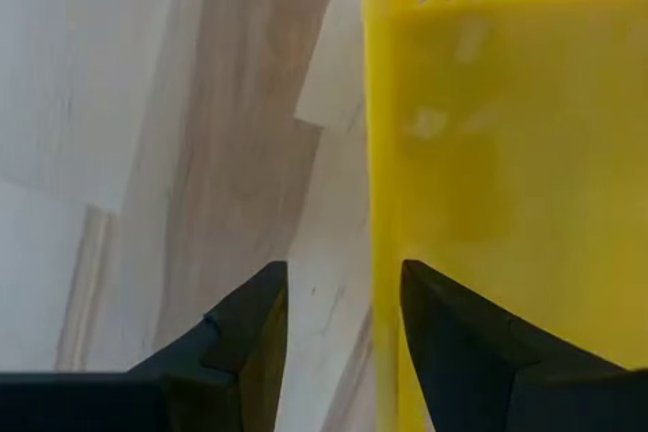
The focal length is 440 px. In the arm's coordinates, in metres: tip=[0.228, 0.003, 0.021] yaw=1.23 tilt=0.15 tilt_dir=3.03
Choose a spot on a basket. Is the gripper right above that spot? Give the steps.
Basket: at (557, 63)
Where the gripper would land: (344, 239)
Offset right in the image ≈ 0.062 m
Offset up in the image ≈ 0.055 m
Image right, in the arm's axes = (cos(yaw), sin(yaw)) = (cos(1.23), sin(1.23)) = (0.334, 0.942)
Image up, in the arm's axes = (-sin(yaw), cos(yaw)) = (-0.942, 0.334)
Move = offset right × image right + offset up × image up = 0.062 × (0.334, 0.942) + 0.055 × (-0.942, 0.334) = (-0.031, 0.077) m
Goal = tip + move = (0.228, 0.003) + (-0.031, 0.077) = (0.197, 0.080) m
Distance to move = √((-0.031)² + 0.077²) = 0.083 m
Lined up (within 0.02 m)? 0.083 ≥ 0.02, so no
